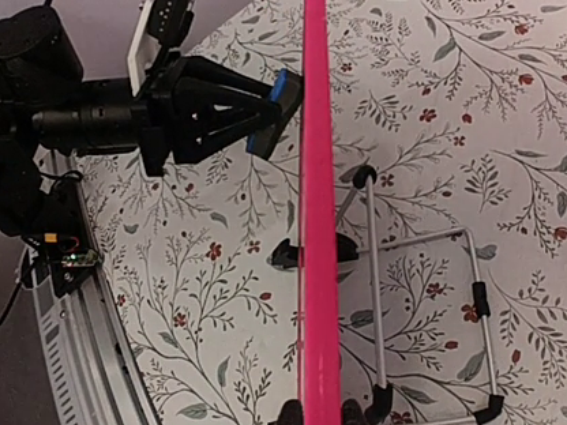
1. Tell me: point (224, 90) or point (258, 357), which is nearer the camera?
Point (224, 90) is in front.
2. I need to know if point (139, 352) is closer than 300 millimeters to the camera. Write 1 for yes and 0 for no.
0
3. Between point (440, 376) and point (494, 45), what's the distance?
Around 333 millimeters, point to point.
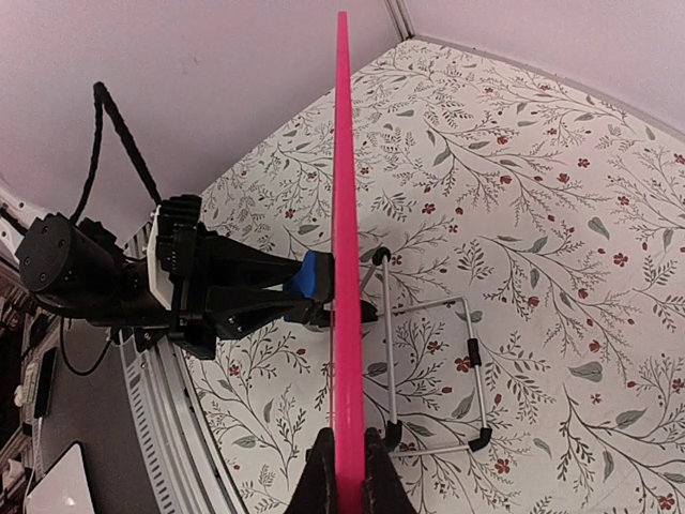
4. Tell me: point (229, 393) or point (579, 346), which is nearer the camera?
Point (579, 346) is in front.
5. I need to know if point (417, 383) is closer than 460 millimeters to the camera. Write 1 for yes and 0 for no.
1
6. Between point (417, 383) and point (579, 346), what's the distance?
Around 160 millimeters, point to point.
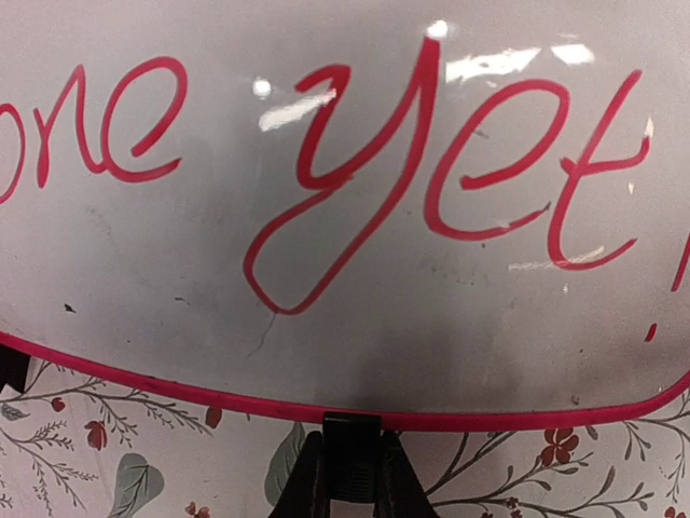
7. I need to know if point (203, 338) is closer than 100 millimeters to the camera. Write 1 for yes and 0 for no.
1
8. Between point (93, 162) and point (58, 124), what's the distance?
Around 15 millimeters, point to point.
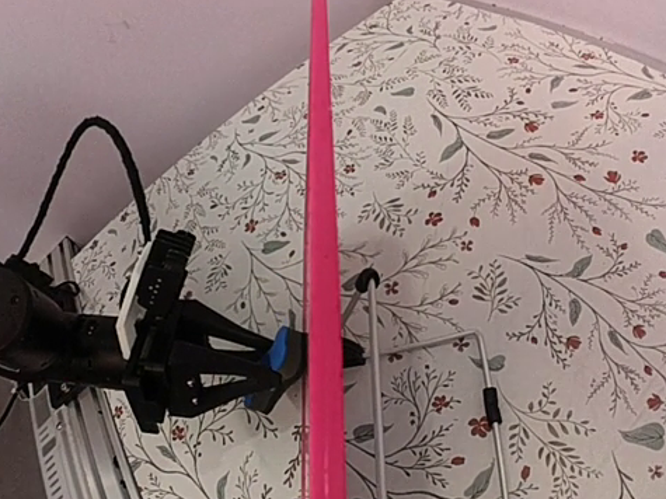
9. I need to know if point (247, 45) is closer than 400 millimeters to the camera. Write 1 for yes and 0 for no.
0
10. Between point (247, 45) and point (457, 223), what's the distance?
Around 484 millimeters, point to point.
